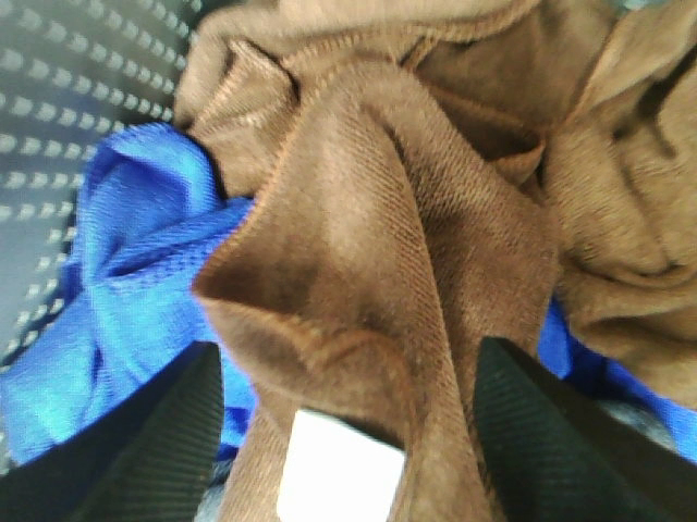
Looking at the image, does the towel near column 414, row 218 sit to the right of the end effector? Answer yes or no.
Yes

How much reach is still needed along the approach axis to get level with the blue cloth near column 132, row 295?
45 mm

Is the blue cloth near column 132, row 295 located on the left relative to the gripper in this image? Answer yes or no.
Yes

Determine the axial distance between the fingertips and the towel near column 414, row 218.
37 mm

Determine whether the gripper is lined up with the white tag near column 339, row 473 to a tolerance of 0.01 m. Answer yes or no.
No

